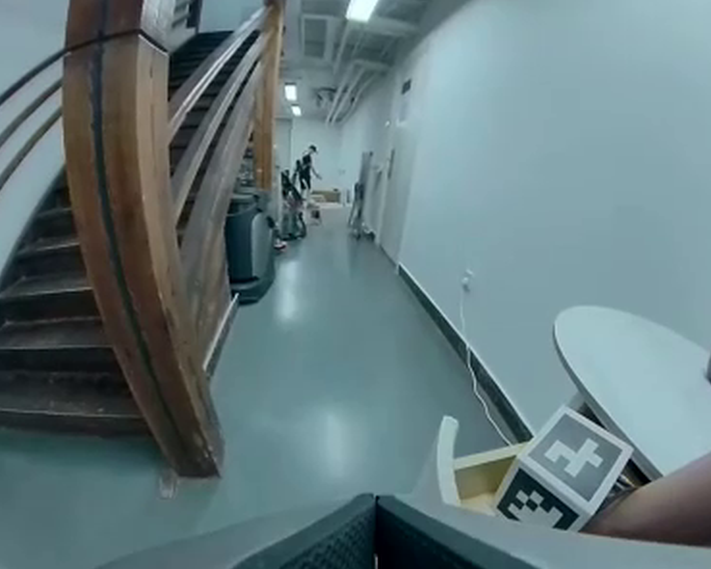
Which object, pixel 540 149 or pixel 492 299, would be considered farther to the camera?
pixel 492 299

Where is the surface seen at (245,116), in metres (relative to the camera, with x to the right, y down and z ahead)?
(-0.737, -1.165, 1.893)

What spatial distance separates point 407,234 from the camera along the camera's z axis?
259.2 centimetres

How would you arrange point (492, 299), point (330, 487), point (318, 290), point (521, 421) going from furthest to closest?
point (318, 290) > point (492, 299) > point (521, 421) > point (330, 487)

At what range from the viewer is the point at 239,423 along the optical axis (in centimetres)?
101.0

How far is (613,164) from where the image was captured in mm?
735

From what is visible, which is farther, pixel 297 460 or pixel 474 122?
pixel 474 122

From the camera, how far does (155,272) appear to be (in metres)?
0.524

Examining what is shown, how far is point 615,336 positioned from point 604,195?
26.93 inches

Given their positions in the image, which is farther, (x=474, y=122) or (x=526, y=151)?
(x=474, y=122)

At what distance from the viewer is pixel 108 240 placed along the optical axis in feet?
1.566

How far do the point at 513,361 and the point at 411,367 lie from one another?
51.8 cm

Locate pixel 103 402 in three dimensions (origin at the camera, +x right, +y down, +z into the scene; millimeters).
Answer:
(-965, 385, 846)

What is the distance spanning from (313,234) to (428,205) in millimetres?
2012

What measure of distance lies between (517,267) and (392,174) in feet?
7.343

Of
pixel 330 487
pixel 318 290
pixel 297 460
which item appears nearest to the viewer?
pixel 330 487

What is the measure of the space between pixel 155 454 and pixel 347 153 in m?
4.513

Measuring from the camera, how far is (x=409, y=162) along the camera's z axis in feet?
8.625

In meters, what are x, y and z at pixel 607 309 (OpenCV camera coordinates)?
(0.494, 0.024, 0.463)

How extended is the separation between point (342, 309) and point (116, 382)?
1.363 meters

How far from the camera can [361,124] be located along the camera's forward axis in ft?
13.933

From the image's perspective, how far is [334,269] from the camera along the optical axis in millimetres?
2715

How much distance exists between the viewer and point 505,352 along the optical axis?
121.1 centimetres
